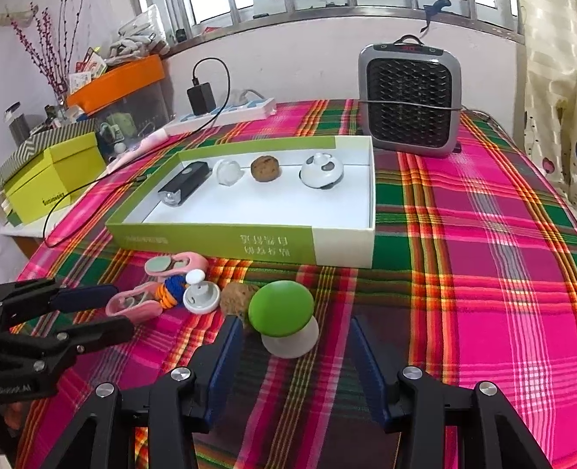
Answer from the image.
Quick one: depth of the spot at column 495, row 284 in m? Format: JSON
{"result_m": 0.141}
I want the depth gap: how far behind the spot at column 210, row 307 is the spot at column 482, row 174 in m? Format: JSON
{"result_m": 0.083}
Next, the distance between the spot at column 112, row 139 and the spot at column 495, row 284. Give it in m. Format: JSON
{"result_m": 0.801}
What's the distance to the spot at column 295, row 311 from the camera position in m? Format: JSON
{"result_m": 0.126}
hey which is further back, the spot at column 474, row 101 or the spot at column 238, row 87
Format: JSON
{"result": "spot at column 238, row 87"}
Work out how far the spot at column 112, row 139 is from the camera's viewpoint. Give it in m. Format: JSON
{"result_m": 0.568}
Distance, the spot at column 295, row 311 to the spot at column 238, row 87 in m? Format: JSON
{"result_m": 0.651}
